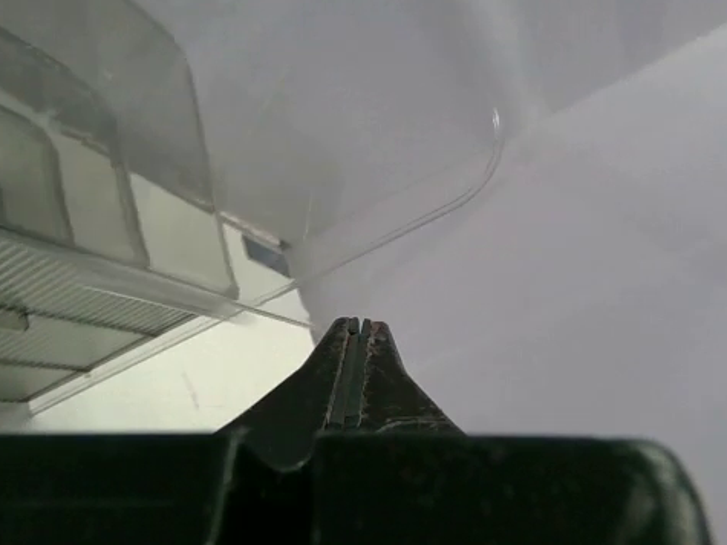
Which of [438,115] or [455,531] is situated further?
[438,115]

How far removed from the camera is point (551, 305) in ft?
2.407

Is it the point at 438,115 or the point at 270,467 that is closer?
the point at 270,467

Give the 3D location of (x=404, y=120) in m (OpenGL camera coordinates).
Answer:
(0.047, 0.172, -0.677)

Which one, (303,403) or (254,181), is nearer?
(303,403)

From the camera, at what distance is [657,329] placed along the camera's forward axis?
2.220ft

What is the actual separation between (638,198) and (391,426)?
724 millimetres

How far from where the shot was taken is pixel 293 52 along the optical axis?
1.747ft

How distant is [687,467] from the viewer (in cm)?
63.3

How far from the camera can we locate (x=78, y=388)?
383 mm

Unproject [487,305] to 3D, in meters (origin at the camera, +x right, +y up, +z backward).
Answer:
(0.159, -0.042, -0.768)

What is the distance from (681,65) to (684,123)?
0.079 m

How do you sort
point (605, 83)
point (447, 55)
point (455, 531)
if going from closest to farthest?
1. point (455, 531)
2. point (447, 55)
3. point (605, 83)

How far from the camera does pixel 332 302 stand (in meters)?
0.857

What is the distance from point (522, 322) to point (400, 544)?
74.1 cm

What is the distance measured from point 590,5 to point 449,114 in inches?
7.25

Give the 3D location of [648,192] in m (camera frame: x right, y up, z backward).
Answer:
(0.345, 0.098, -0.713)

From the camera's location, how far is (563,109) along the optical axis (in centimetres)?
76.9

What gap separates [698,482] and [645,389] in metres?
0.108

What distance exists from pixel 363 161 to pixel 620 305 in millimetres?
352

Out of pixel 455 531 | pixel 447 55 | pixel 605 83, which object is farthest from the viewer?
pixel 605 83

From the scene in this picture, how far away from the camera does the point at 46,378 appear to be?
348 mm

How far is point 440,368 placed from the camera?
2.534 ft
